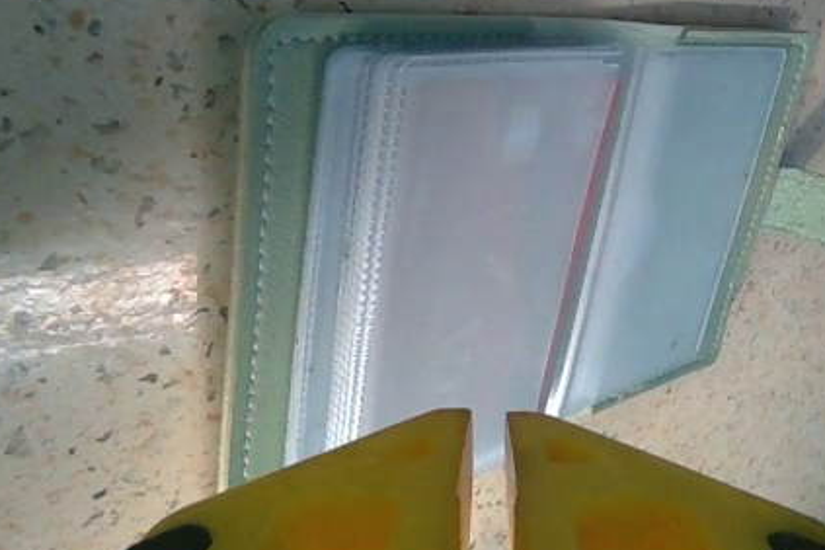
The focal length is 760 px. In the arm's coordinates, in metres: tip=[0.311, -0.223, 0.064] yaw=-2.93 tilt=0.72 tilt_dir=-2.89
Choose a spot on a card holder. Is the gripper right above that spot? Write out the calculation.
Card holder: at (274, 293)
Where the gripper would land: (314, 297)
Error right in the picture ≈ -0.005 m
Error up in the picture ≈ 0.001 m
Picture right, in the arm's axes = (cos(yaw), sin(yaw)) = (cos(-2.93), sin(-2.93)) = (-0.978, -0.210)
Picture up, in the arm's axes = (-sin(yaw), cos(yaw)) = (0.210, -0.978)
Move = error right × picture right + error up × picture up = -0.005 × (-0.978, -0.210) + 0.001 × (0.210, -0.978) = (0.005, 0.000) m
Target = tip + move = (0.311, -0.223) + (0.005, 0.000) = (0.316, -0.223) m
Length of the move = √(0.005² + 0.000²) = 0.005 m
Lined up (within 0.02 m)? 0.005 < 0.02, so yes
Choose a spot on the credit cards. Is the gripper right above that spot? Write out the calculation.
Credit cards: at (595, 196)
Where the gripper would land: (314, 297)
Error right in the picture ≈ 0.067 m
Error up in the picture ≈ -0.004 m
Picture right, in the arm's axes = (cos(yaw), sin(yaw)) = (cos(-2.93), sin(-2.93)) = (-0.978, -0.210)
Picture up, in the arm's axes = (-sin(yaw), cos(yaw)) = (0.210, -0.978)
Move = error right × picture right + error up × picture up = 0.067 × (-0.978, -0.210) + (-0.004) × (0.210, -0.978) = (-0.066, -0.010) m
Target = tip + move = (0.311, -0.223) + (-0.066, -0.010) = (0.245, -0.233) m
Length of the move = √((-0.066)² + (-0.010)²) = 0.067 m
Lined up (within 0.02 m)? 0.067 ≥ 0.02, so no
